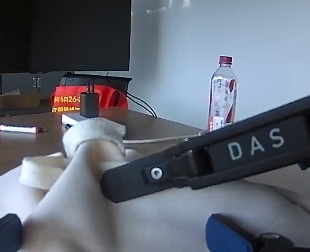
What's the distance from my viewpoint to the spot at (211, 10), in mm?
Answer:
2297 mm.
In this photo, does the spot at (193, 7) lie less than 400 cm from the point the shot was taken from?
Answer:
Yes.
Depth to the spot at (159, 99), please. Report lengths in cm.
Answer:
282 cm.
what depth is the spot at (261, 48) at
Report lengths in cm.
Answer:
202 cm.
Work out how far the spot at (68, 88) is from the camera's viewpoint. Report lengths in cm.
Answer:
135 cm.
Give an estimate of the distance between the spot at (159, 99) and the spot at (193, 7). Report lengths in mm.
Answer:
859 mm.
